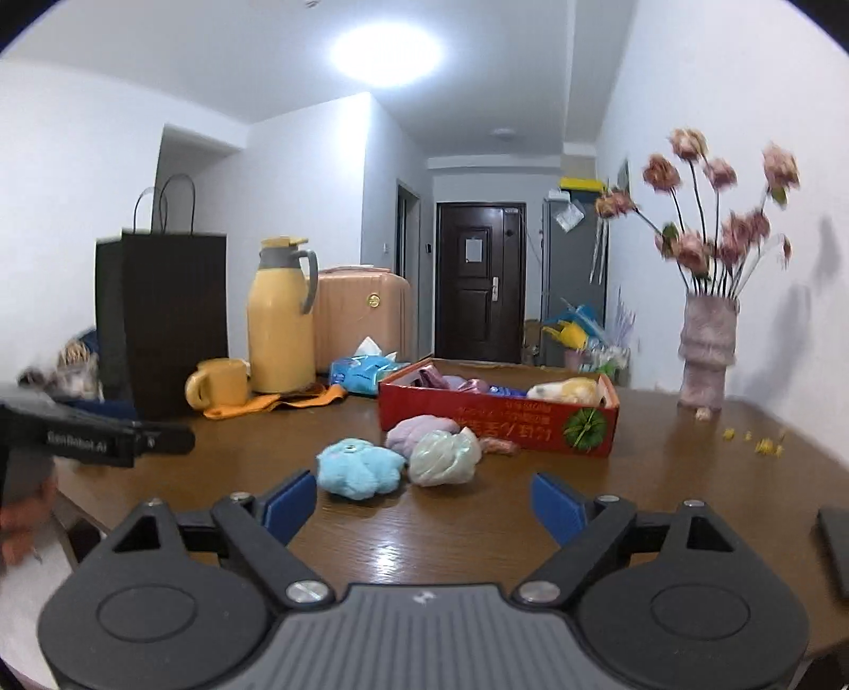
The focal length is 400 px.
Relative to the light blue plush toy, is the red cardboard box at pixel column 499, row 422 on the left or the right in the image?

Right.

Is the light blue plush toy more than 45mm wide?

Yes.

